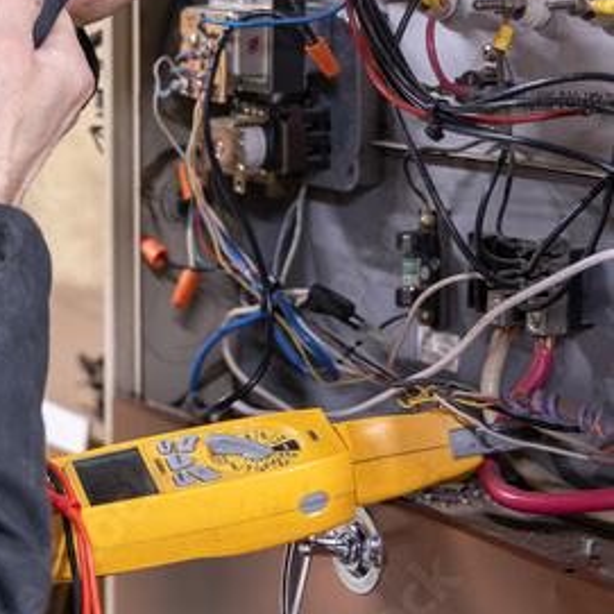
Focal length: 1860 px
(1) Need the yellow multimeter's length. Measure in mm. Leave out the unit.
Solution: 239
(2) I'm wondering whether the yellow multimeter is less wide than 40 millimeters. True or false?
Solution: False.
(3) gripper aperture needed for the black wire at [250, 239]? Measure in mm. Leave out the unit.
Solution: 3
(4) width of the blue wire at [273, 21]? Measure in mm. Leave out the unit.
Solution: 3
